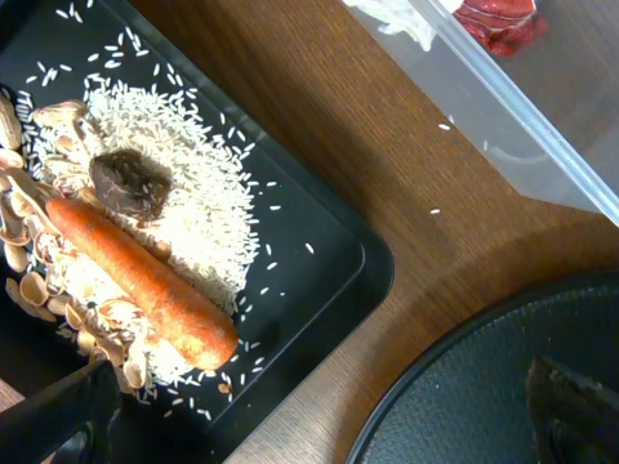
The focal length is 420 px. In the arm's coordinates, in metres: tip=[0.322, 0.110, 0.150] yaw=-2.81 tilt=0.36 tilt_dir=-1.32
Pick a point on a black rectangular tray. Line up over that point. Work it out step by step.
Black rectangular tray: pixel (338, 245)
Spot straight below the gripper: (317, 265)
Gap right in the picture ≈ 0.012 m
Gap up in the picture ≈ 0.012 m
Picture right, in the arm's axes = (cos(yaw), sin(yaw)) = (cos(-2.81), sin(-2.81)) = (-0.946, -0.326)
Picture up, in the arm's axes = (-sin(yaw), cos(yaw)) = (0.326, -0.946)
Move = gap right · picture right + gap up · picture up = 0.012 · (-0.946, -0.326) + 0.012 · (0.326, -0.946) = (-0.007, -0.015) m
Goal = tip + move = (0.322, 0.110) + (-0.007, -0.015) = (0.315, 0.095) m
Length of the move = √((-0.007)² + (-0.015)²) = 0.017 m
Lined up already (within 0.02 m)? 0.017 < 0.02, so yes
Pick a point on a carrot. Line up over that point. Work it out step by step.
Carrot: pixel (139, 279)
Spot straight below the gripper: (317, 265)
Gap right in the picture ≈ -0.096 m
Gap up in the picture ≈ -0.004 m
Picture right, in the arm's axes = (cos(yaw), sin(yaw)) = (cos(-2.81), sin(-2.81)) = (-0.946, -0.326)
Picture up, in the arm's axes = (-sin(yaw), cos(yaw)) = (0.326, -0.946)
Move = gap right · picture right + gap up · picture up = -0.096 · (-0.946, -0.326) + (-0.004) · (0.326, -0.946) = (0.090, 0.035) m
Goal = tip + move = (0.322, 0.110) + (0.090, 0.035) = (0.412, 0.145) m
Length of the move = √(0.090² + 0.035²) = 0.097 m
Lined up already (within 0.02 m)? 0.097 ≥ 0.02, so no
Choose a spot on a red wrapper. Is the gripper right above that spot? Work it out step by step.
Red wrapper: pixel (499, 19)
Spot straight below the gripper: (317, 265)
Gap right in the picture ≈ 0.097 m
Gap up in the picture ≈ 0.137 m
Picture right, in the arm's axes = (cos(yaw), sin(yaw)) = (cos(-2.81), sin(-2.81)) = (-0.946, -0.326)
Picture up, in the arm's axes = (-sin(yaw), cos(yaw)) = (0.326, -0.946)
Move = gap right · picture right + gap up · picture up = 0.097 · (-0.946, -0.326) + 0.137 · (0.326, -0.946) = (-0.047, -0.161) m
Goal = tip + move = (0.322, 0.110) + (-0.047, -0.161) = (0.275, -0.051) m
Length of the move = √((-0.047)² + (-0.161)²) = 0.168 m
Lined up (within 0.02 m)? 0.168 ≥ 0.02, so no
